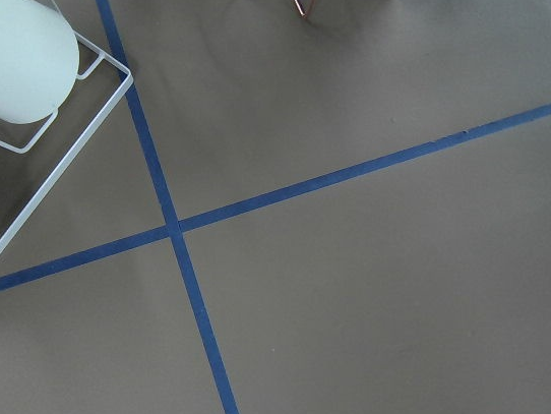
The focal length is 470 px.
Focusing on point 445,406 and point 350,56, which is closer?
point 445,406

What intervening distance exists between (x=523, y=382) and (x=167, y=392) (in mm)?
295

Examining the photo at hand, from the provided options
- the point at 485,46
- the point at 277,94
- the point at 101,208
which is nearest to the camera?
the point at 101,208

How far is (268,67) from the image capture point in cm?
40.9

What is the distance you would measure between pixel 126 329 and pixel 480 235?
305mm

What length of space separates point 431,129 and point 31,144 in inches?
13.18

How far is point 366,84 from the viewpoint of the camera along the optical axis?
0.418 metres

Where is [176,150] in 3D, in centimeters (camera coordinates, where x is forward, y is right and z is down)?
(39.0, -8.2, -4.7)

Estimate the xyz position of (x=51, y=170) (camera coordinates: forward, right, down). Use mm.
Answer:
(375, -178, -29)

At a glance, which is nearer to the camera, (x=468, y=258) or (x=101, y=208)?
(x=101, y=208)

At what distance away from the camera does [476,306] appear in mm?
403

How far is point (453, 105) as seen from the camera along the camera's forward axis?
42.5cm

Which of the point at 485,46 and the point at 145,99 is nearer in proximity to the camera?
the point at 145,99

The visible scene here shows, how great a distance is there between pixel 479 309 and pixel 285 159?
0.687 feet

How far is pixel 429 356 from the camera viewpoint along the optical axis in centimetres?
39.3

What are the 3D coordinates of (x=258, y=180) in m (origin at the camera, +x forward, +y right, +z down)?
(0.395, -0.014, -0.022)

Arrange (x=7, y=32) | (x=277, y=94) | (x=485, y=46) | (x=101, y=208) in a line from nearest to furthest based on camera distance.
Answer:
(x=7, y=32) < (x=101, y=208) < (x=277, y=94) < (x=485, y=46)

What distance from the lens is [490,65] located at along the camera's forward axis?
435mm

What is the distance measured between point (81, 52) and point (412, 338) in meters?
0.362

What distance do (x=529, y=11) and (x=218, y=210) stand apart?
34.8cm

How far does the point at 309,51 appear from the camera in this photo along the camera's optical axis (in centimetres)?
41.5

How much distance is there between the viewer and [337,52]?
418 millimetres

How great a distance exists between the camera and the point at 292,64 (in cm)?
41.2
